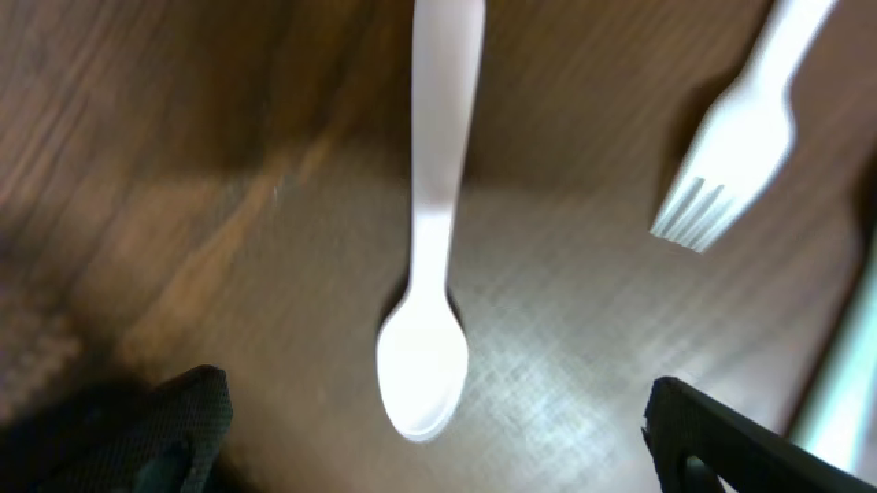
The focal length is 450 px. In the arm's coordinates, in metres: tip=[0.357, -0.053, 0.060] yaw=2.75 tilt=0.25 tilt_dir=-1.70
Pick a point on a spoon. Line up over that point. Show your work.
Spoon: pixel (421, 340)
Going straight down, the gripper lands at: (447, 303)
Error right in the image ≈ -0.010 m
Error up in the image ≈ -0.016 m
Image right, in the arm's axes = (cos(yaw), sin(yaw)) = (cos(2.75), sin(2.75)) = (-0.924, 0.382)
Image up, in the arm's axes = (-sin(yaw), cos(yaw)) = (-0.382, -0.924)
Move = error right × image right + error up × image up = -0.010 × (-0.924, 0.382) + (-0.016) × (-0.382, -0.924) = (0.015, 0.011) m
Target = tip + move = (0.357, -0.053) + (0.015, 0.011) = (0.372, -0.042) m
Distance to move = √(0.015² + 0.011²) = 0.019 m
Lined up before the move (within 0.02 m)? 0.019 < 0.02, so yes
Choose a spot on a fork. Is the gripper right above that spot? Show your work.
Fork: pixel (744, 137)
Going straight down, the gripper lands at: (447, 303)
Error right in the image ≈ 0.091 m
Error up in the image ≈ 0.059 m
Image right, in the arm's axes = (cos(yaw), sin(yaw)) = (cos(2.75), sin(2.75)) = (-0.924, 0.382)
Image up, in the arm's axes = (-sin(yaw), cos(yaw)) = (-0.382, -0.924)
Move = error right × image right + error up × image up = 0.091 × (-0.924, 0.382) + 0.059 × (-0.382, -0.924) = (-0.107, -0.020) m
Target = tip + move = (0.357, -0.053) + (-0.107, -0.020) = (0.250, -0.073) m
Distance to move = √((-0.107)² + (-0.020)²) = 0.109 m
Lined up (within 0.02 m)? 0.109 ≥ 0.02, so no
